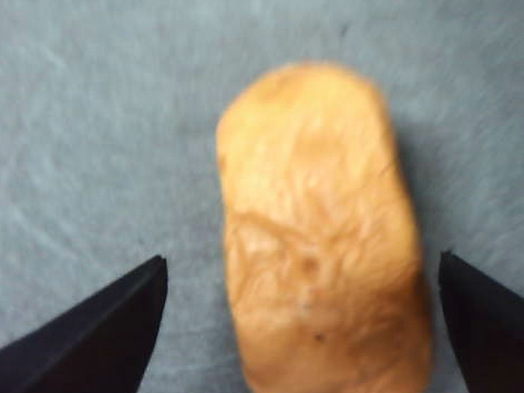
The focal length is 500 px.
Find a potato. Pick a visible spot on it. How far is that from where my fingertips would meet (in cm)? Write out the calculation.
Where the fingertips would meet: pixel (306, 271), depth ≈ 12.3 cm
Potato: pixel (327, 286), depth ≈ 11.3 cm
Ahead = object depth - fingertip depth = 11.3 - 12.3 = -1.0 cm
Right of the fingertips ≈ 0.5 cm
Down from the fingertips ≈ 0.1 cm
Straight-line distance = √(ahead² + right² + down²) = √((-1.0)² + 0.5² + 0.1²) = 1.1 cm
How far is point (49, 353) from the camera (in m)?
0.08
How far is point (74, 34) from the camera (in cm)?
17.5
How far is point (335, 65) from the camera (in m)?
0.18
